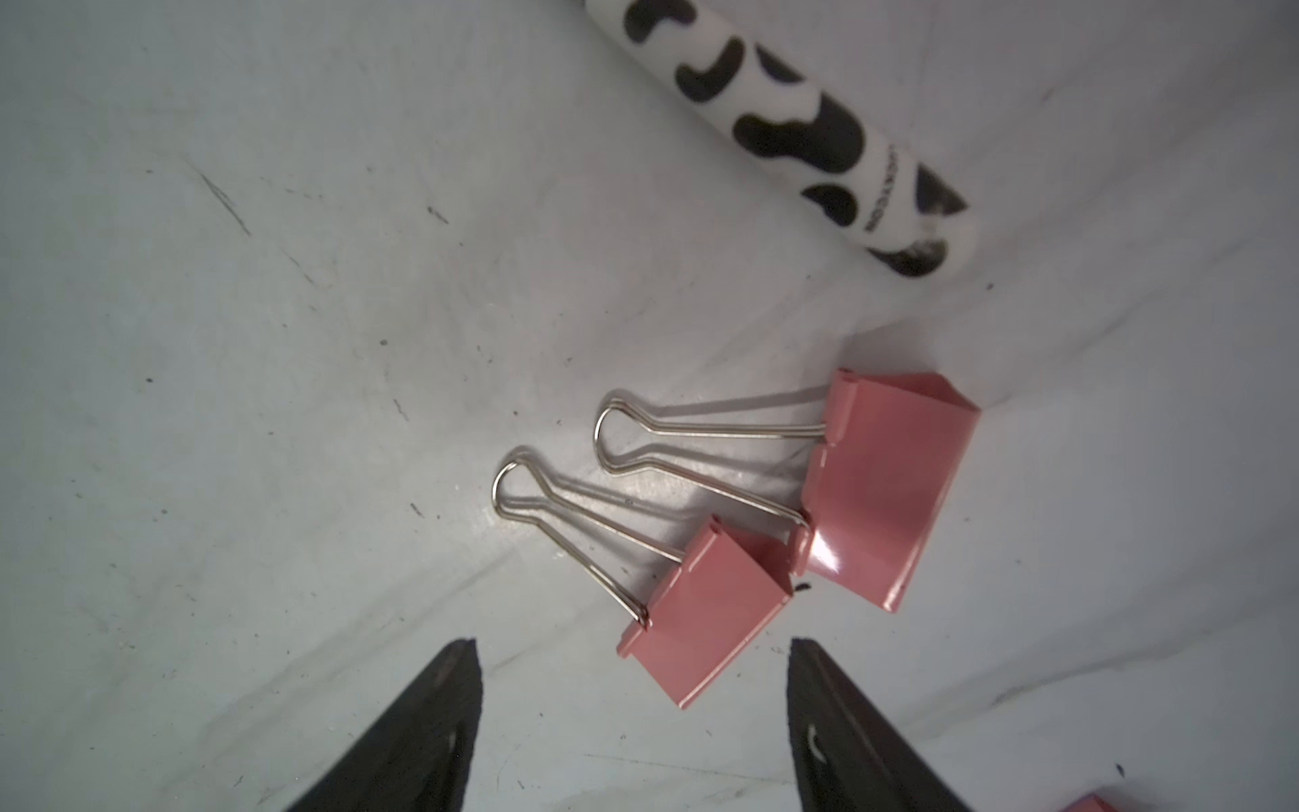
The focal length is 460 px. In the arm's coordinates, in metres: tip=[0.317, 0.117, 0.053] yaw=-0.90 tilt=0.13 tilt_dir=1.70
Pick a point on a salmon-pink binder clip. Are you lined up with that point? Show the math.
Salmon-pink binder clip: pixel (724, 593)
Going straight down, the gripper lands at: (652, 551)
Gap right in the image: about 0.019 m
Gap up in the image: about -0.001 m
Image right, in the arm's axes = (cos(yaw), sin(yaw)) = (cos(-0.90), sin(-0.90)) = (0.622, -0.783)
Image up, in the arm's axes = (-sin(yaw), cos(yaw)) = (0.783, 0.622)
Move = gap right * image right + gap up * image up = 0.019 * (0.622, -0.783) + (-0.001) * (0.783, 0.622) = (0.011, -0.015) m
Goal = tip + move = (0.317, 0.117) + (0.011, -0.015) = (0.328, 0.102) m
Distance to move = sqrt(0.011^2 + (-0.015)^2) = 0.019 m
Lined up (within 0.02 m)? 0.019 < 0.02, so yes
